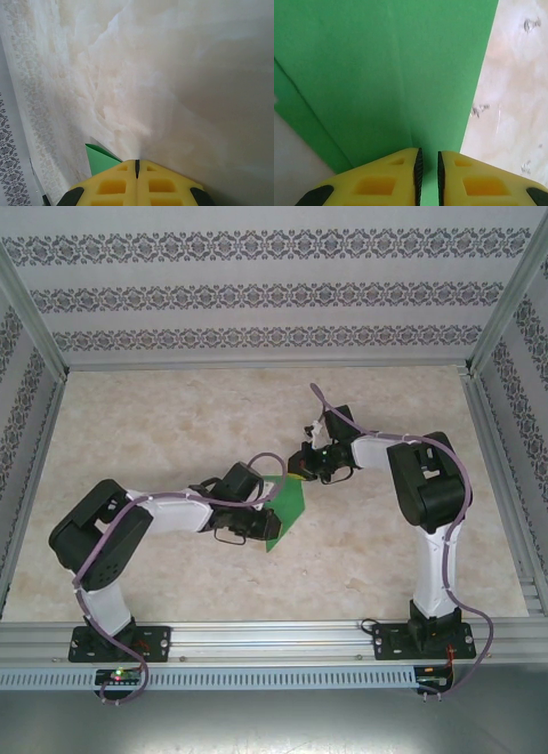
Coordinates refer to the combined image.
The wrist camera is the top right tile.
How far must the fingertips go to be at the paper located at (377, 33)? 2.1 inches
